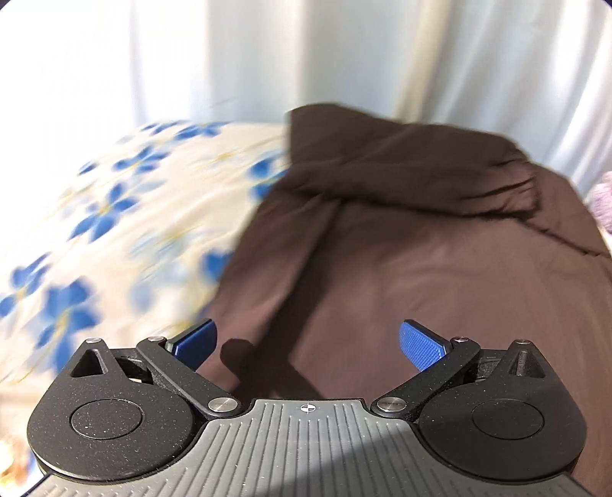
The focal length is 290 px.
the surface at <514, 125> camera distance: 0.471m
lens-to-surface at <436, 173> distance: 0.315m
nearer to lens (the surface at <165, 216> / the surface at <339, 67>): The surface at <165, 216>
